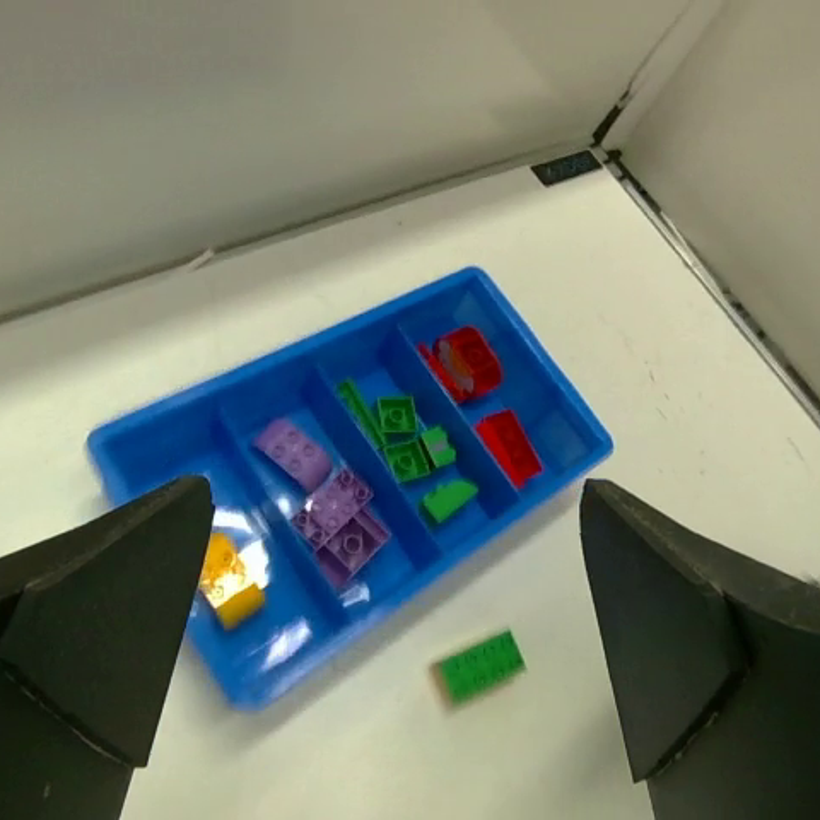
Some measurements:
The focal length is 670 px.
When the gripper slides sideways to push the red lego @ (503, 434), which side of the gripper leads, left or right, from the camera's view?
right
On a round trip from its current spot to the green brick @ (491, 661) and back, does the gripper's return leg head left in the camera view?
yes
